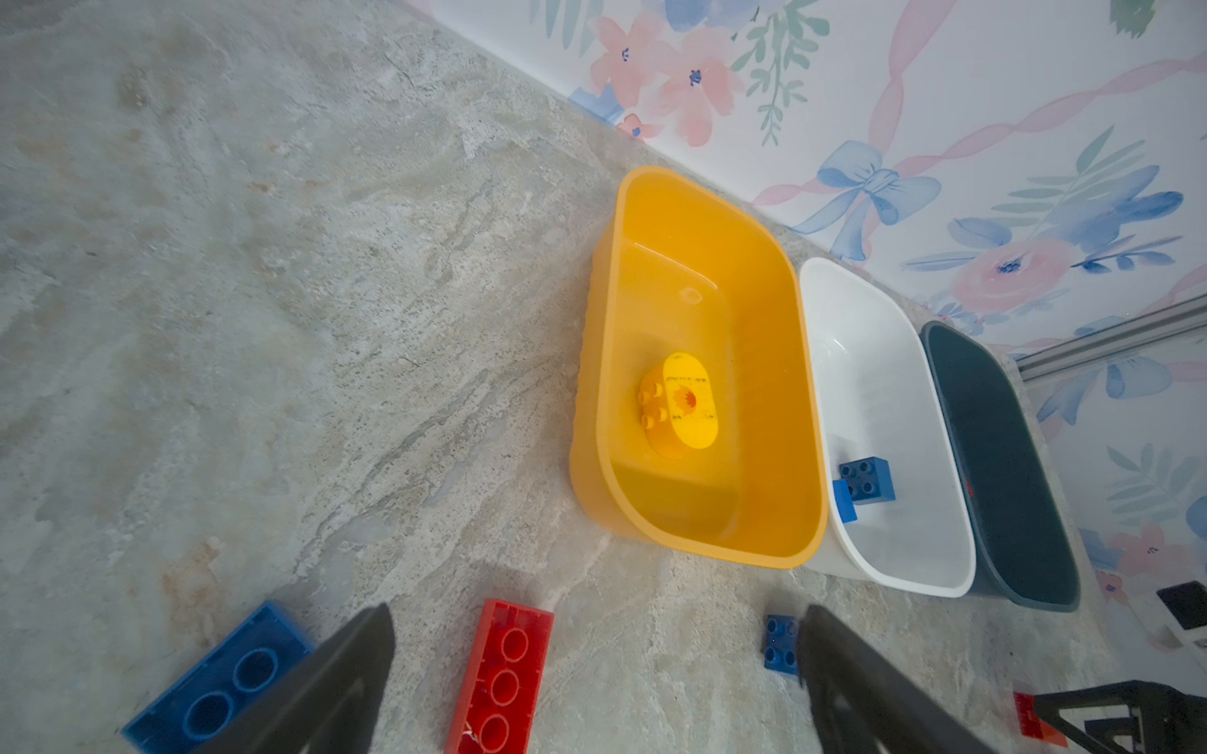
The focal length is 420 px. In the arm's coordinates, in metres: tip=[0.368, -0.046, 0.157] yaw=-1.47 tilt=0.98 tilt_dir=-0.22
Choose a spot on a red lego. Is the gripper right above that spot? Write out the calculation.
Red lego: at (500, 687)
Where the gripper would land: (464, 614)
Gap right in the image: about 0.016 m
Gap up in the image: about -0.028 m
Image right, in the arm's axes = (cos(yaw), sin(yaw)) = (cos(-1.47), sin(-1.47)) = (0.101, -0.995)
Image up, in the arm's axes = (-sin(yaw), cos(yaw)) = (0.995, 0.101)
Move = gap right * image right + gap up * image up = 0.016 * (0.101, -0.995) + (-0.028) * (0.995, 0.101) = (-0.026, -0.019) m
Target = tip + move = (0.368, -0.046) + (-0.026, -0.019) = (0.342, -0.065) m
Distance to move = sqrt((-0.026)^2 + (-0.019)^2) = 0.032 m
Lined up (within 0.02 m)? 0.032 >= 0.02, so no
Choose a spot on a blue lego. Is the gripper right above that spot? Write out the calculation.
Blue lego: at (865, 475)
Where the gripper would land: (464, 614)
Gap right in the image: about 0.317 m
Gap up in the image: about 0.095 m
Image right, in the arm's axes = (cos(yaw), sin(yaw)) = (cos(-1.47), sin(-1.47)) = (0.101, -0.995)
Image up, in the arm's axes = (-sin(yaw), cos(yaw)) = (0.995, 0.101)
Move = gap right * image right + gap up * image up = 0.317 * (0.101, -0.995) + 0.095 * (0.995, 0.101) = (0.127, -0.306) m
Target = tip + move = (0.368, -0.046) + (0.127, -0.306) = (0.495, -0.352) m
Distance to move = sqrt(0.127^2 + (-0.306)^2) = 0.331 m
Lined up (within 0.02 m)? 0.331 >= 0.02, so no
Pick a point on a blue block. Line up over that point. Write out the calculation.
Blue block: at (781, 624)
Where the gripper would land: (464, 614)
Gap right in the image: about 0.206 m
Gap up in the image: about -0.009 m
Image right, in the arm's axes = (cos(yaw), sin(yaw)) = (cos(-1.47), sin(-1.47)) = (0.101, -0.995)
Image up, in the arm's axes = (-sin(yaw), cos(yaw)) = (0.995, 0.101)
Move = gap right * image right + gap up * image up = 0.206 * (0.101, -0.995) + (-0.009) * (0.995, 0.101) = (0.012, -0.206) m
Target = tip + move = (0.368, -0.046) + (0.012, -0.206) = (0.380, -0.252) m
Distance to move = sqrt(0.012^2 + (-0.206)^2) = 0.206 m
Lined up to begin with (within 0.02 m)? 0.206 >= 0.02, so no
